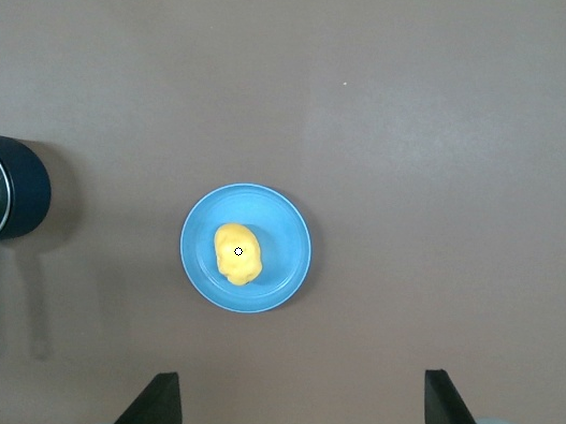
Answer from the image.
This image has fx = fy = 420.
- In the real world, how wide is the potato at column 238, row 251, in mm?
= 63
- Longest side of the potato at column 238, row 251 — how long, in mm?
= 89
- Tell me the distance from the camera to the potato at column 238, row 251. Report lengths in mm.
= 594
